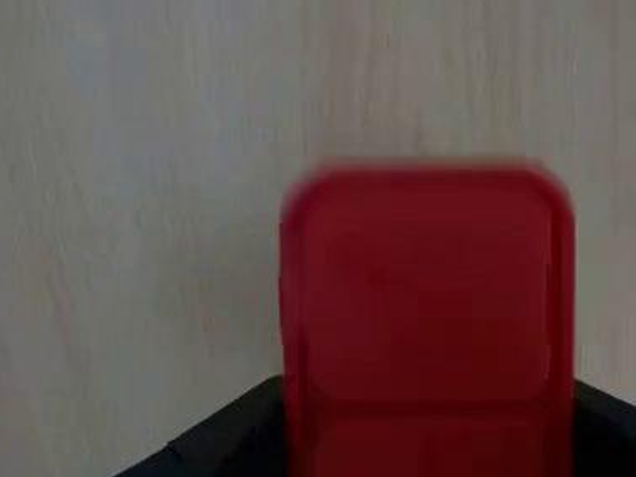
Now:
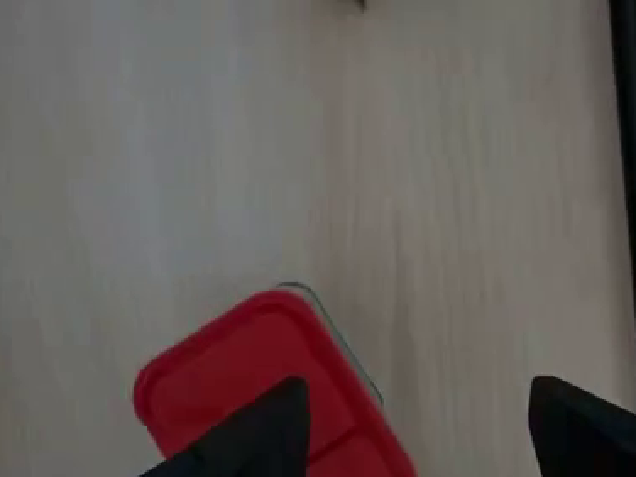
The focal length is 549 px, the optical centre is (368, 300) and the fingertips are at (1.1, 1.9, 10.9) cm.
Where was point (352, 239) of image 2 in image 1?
[359, 129]
